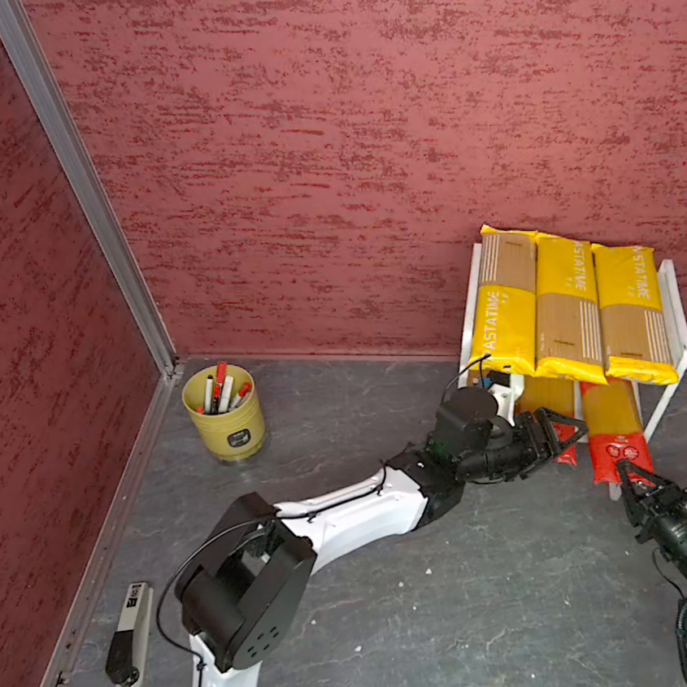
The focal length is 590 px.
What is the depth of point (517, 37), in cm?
78.9
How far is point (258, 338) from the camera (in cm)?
123.4
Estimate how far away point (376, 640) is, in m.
0.870
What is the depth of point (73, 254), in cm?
95.2
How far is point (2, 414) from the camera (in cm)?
78.5
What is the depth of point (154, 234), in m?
1.045
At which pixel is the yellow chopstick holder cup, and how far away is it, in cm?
(222, 403), 101.7 cm
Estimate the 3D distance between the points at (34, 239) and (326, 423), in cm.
54.1
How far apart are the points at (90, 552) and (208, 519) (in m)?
0.215
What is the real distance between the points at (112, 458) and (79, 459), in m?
0.111
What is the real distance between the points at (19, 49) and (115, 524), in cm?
72.9
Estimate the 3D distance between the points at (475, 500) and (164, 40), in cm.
82.5
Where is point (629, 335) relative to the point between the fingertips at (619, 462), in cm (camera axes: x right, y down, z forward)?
-0.8, -17.2, -6.1
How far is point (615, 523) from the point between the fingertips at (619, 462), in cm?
20.0
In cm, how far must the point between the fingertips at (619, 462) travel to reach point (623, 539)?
20.3
